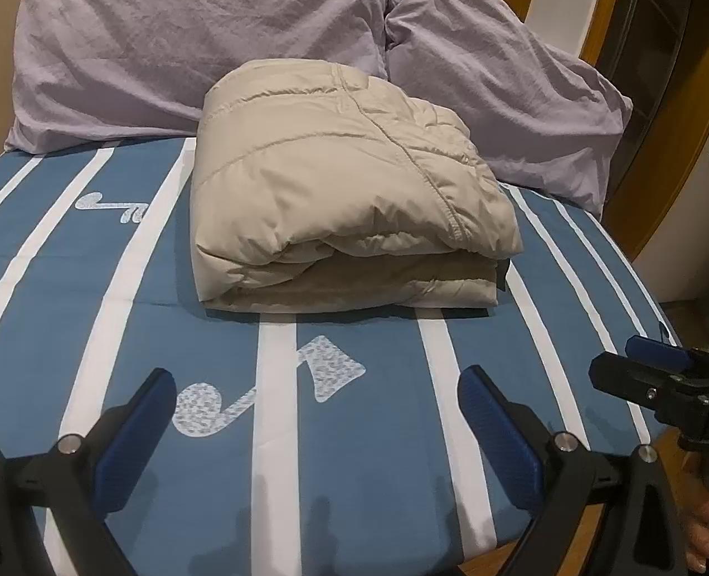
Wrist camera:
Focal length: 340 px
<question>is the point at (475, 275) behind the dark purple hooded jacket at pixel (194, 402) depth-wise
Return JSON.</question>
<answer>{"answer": null}</answer>
<question>Where in the image do you see the beige quilted jacket, and how far from the camera (in centimeters)? Return JSON.</question>
<answer>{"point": [348, 192], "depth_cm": 21.4}</answer>
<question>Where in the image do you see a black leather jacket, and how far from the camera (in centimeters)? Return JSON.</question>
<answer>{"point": null, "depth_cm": null}</answer>
<question>Along the viewing direction, how far away is the point at (362, 308)? (Unit: centimeters) Return JSON.</question>
<answer>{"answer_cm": 27.5}</answer>
